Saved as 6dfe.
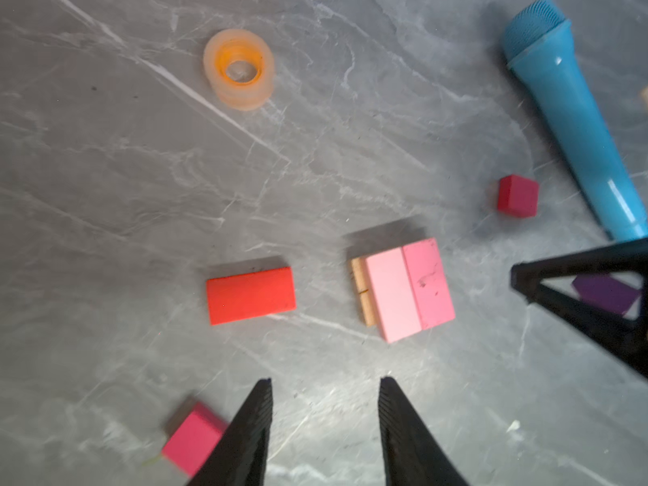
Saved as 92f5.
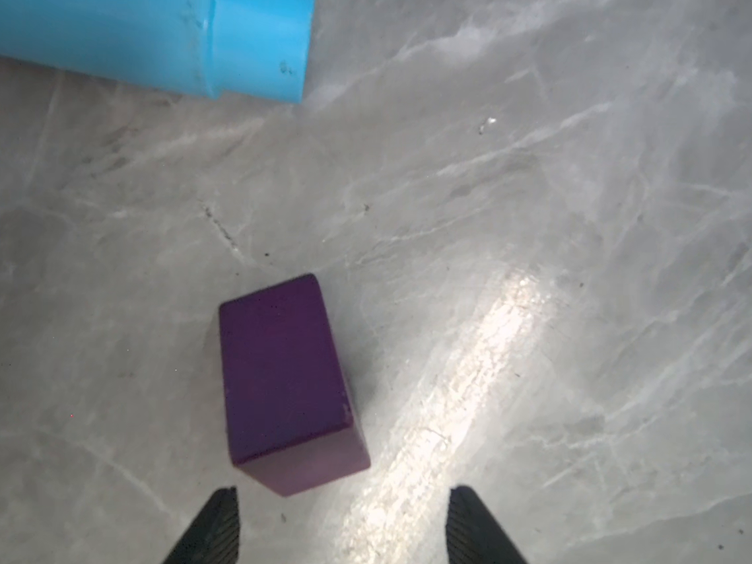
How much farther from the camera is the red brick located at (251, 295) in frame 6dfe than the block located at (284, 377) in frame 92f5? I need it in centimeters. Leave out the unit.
8.5
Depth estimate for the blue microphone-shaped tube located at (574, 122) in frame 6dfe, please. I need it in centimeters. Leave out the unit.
25.1
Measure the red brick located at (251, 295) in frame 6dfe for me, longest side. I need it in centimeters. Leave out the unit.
6.0
